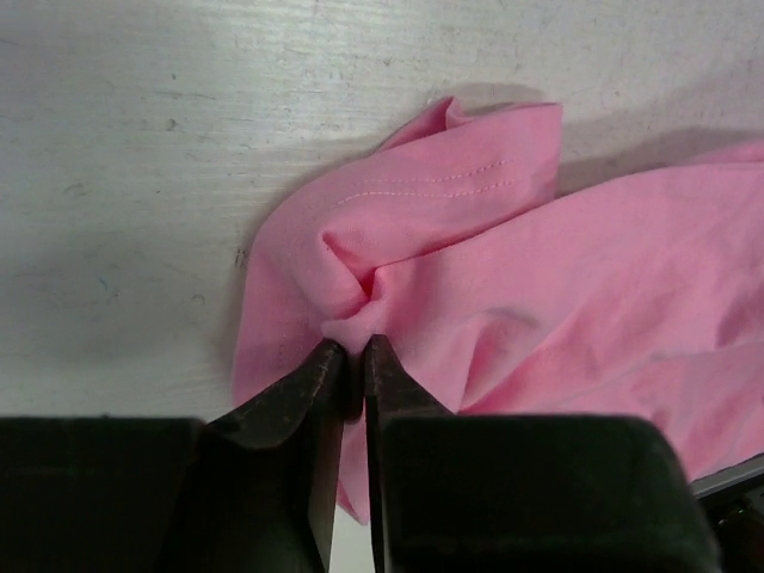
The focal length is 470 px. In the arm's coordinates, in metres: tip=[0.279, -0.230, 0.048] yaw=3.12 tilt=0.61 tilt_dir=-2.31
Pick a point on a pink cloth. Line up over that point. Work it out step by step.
Pink cloth: at (611, 297)
Spot straight below the gripper: (356, 343)
Offset right in the picture ≈ 0.130 m
Offset up in the picture ≈ -0.014 m, after correcting for the viewing angle (in raw pixels, the point is above the landing spot)
Picture right, in the arm's axes = (cos(yaw), sin(yaw)) = (cos(3.12), sin(3.12)) = (-1.000, 0.022)
Picture up, in the arm's axes = (-sin(yaw), cos(yaw)) = (-0.022, -1.000)
Move = offset right × picture right + offset up × picture up = 0.130 × (-1.000, 0.022) + (-0.014) × (-0.022, -1.000) = (-0.130, 0.017) m
Target = tip + move = (0.279, -0.230) + (-0.130, 0.017) = (0.149, -0.213) m
Length of the move = √((-0.130)² + 0.017²) = 0.131 m
Lined up before moving (within 0.02 m)? 0.131 ≥ 0.02, so no
